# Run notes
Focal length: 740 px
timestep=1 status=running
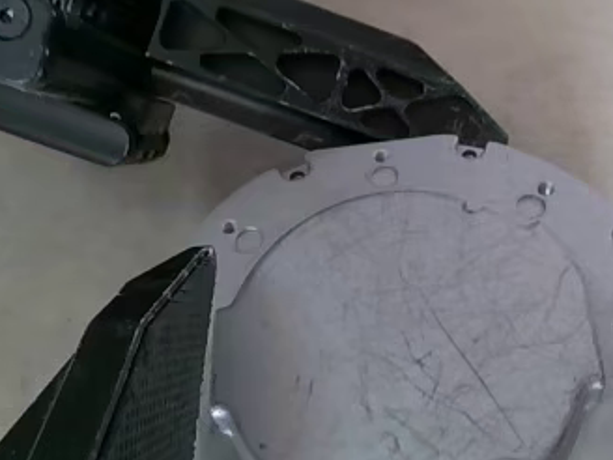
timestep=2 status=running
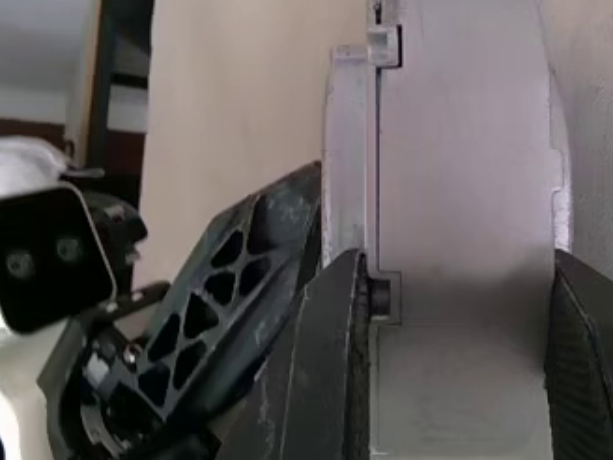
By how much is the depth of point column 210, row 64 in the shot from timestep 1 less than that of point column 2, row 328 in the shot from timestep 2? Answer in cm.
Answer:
8.2 cm
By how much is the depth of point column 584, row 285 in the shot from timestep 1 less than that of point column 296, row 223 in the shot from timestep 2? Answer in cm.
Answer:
6.5 cm
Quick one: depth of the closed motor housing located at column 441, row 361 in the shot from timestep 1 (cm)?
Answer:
around 9.8 cm
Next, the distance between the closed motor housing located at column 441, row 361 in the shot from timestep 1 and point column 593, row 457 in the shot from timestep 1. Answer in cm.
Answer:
around 2.2 cm
